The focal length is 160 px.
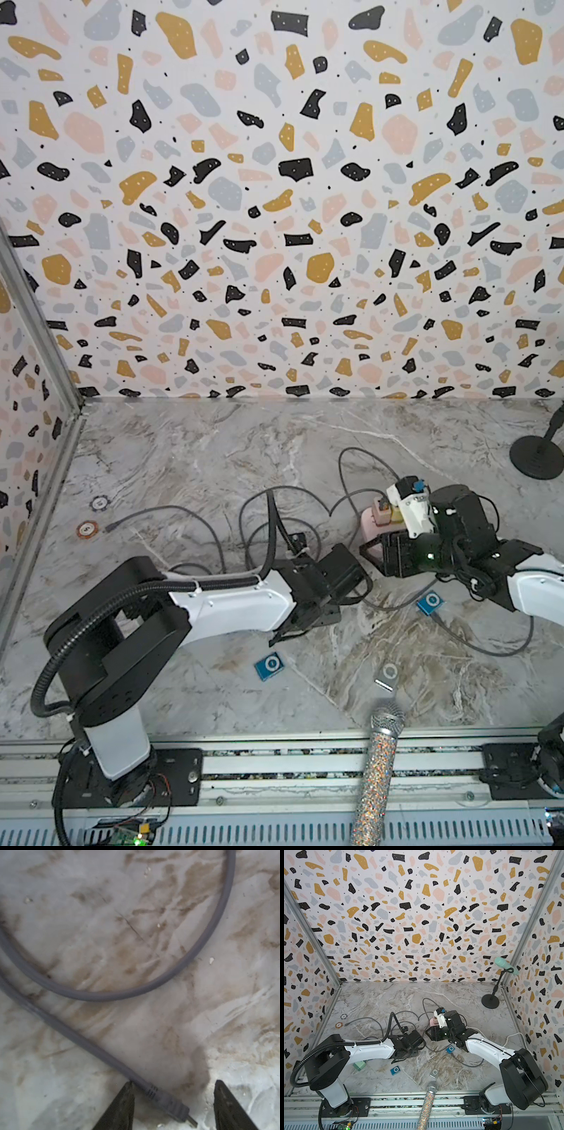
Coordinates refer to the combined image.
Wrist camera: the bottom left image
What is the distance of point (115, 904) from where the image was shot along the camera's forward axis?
9.6cm

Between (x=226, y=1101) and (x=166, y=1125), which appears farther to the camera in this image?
(x=166, y=1125)

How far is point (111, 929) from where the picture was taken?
0.10 m

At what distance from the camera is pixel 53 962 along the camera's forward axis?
9.9 cm

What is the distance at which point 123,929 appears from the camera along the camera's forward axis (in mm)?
96

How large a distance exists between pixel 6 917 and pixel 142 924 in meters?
0.07

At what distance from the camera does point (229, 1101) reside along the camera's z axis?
67 mm

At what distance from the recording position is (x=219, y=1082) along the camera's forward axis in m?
0.08

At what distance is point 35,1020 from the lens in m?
0.10

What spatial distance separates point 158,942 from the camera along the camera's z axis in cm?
9.4

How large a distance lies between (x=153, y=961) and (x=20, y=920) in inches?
2.74

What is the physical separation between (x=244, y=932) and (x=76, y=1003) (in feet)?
0.34

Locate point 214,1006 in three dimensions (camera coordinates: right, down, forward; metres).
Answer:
(0.045, 0.009, 0.092)

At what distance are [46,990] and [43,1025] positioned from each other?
17 mm

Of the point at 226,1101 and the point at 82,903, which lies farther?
the point at 82,903

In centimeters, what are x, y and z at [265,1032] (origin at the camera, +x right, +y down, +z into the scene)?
(7.9, 2.5, 9.0)
